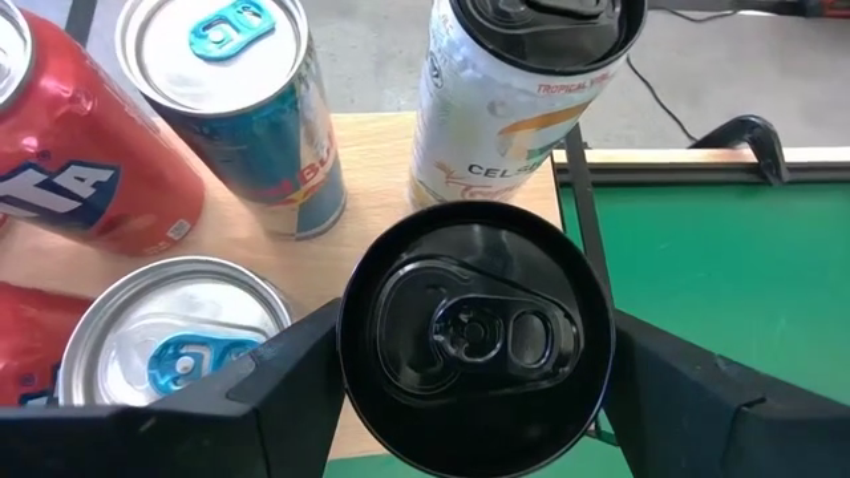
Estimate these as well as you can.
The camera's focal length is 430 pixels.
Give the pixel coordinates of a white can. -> (x=511, y=120)
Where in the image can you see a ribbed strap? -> The camera can't see the ribbed strap from here.
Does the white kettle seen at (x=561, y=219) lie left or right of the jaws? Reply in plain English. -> I can't see the white kettle here.
